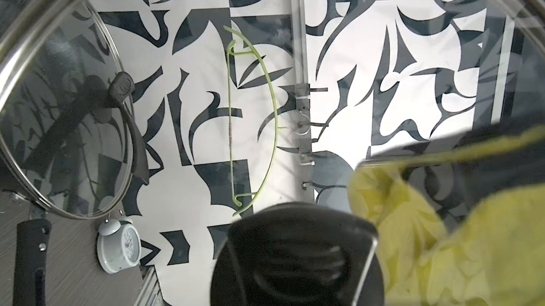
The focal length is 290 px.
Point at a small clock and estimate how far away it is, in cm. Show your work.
Pixel: (118, 238)
Edge pixels: (115, 219), (121, 270)
Span in pixels = sqrt((121 - 115)**2 + (270 - 219)**2) = 51 px
Real span ~ 9.4 cm
Depth = focal length * real span / span in pixels = 290 * 9.4 / 51 = 53.5 cm
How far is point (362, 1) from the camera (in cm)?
68.1
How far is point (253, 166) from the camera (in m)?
0.738
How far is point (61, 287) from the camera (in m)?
0.448
